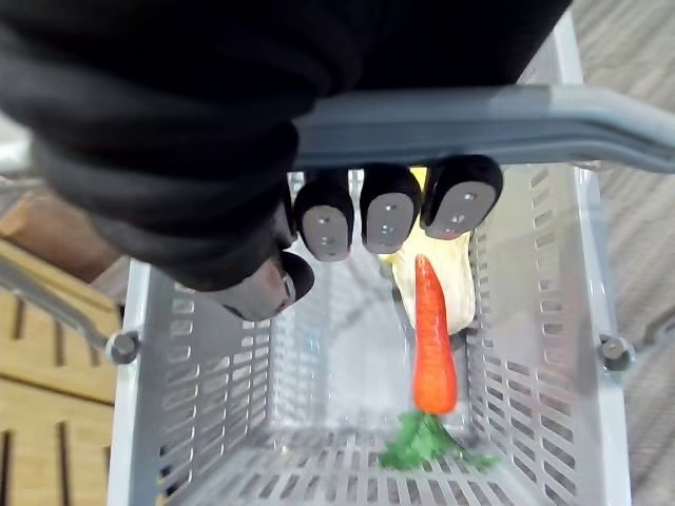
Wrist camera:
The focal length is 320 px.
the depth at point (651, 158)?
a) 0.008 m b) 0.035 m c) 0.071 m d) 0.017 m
c)
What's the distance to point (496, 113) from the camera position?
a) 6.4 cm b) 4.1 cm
a)
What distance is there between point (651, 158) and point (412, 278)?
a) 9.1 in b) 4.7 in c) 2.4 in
a)
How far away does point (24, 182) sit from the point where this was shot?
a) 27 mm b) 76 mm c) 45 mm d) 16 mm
b)
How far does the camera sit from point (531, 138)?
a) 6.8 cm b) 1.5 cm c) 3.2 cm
a)
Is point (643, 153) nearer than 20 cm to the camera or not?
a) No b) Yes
b)
